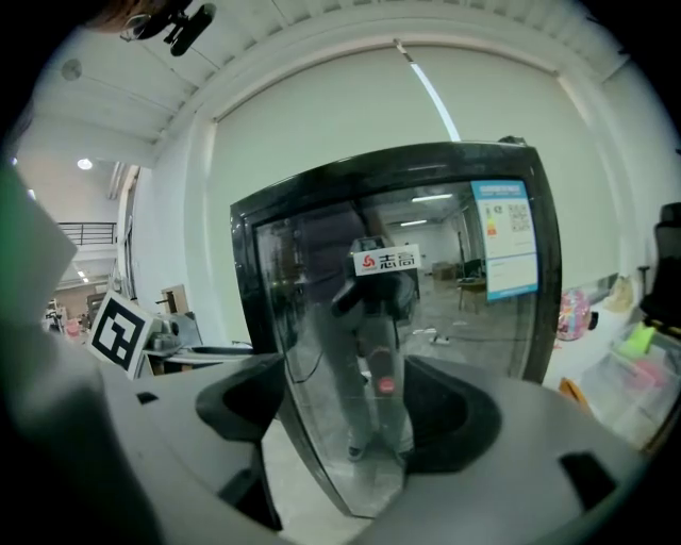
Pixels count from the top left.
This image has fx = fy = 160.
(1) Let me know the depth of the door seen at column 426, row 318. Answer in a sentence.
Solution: Along the camera's viewing axis, the door seen at column 426, row 318 is 131 mm out.
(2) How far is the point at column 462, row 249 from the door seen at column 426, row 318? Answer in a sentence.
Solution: From the point at column 462, row 249 to the door seen at column 426, row 318 it is 69 mm.
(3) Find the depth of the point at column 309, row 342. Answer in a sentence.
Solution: The distance between the lens and the point at column 309, row 342 is 167 mm.
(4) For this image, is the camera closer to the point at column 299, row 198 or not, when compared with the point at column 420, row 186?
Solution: no
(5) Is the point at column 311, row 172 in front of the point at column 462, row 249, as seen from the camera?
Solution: no
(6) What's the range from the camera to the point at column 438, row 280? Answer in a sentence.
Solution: Relative to the camera, the point at column 438, row 280 sits at a depth of 130 mm.
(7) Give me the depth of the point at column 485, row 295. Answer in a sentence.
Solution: Measured from the camera, the point at column 485, row 295 is 119 mm away.
